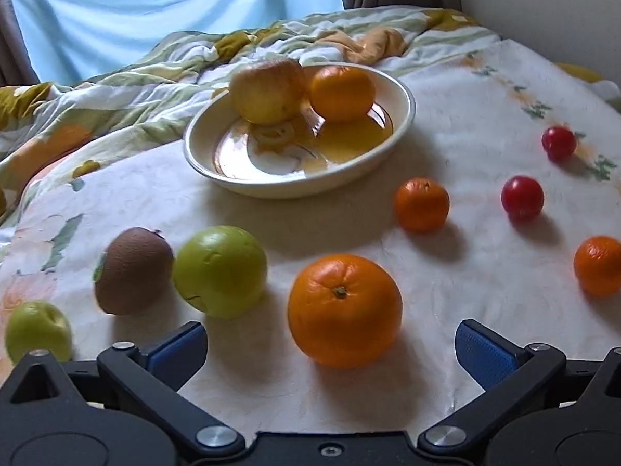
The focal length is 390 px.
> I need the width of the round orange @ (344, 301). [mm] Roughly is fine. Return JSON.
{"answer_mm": 54}
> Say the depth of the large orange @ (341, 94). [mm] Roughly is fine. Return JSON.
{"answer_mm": 307}
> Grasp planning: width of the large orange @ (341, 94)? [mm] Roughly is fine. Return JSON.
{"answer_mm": 56}
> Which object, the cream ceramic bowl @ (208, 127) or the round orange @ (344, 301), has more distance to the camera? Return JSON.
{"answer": "cream ceramic bowl"}
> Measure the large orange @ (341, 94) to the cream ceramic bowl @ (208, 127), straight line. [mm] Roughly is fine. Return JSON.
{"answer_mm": 128}
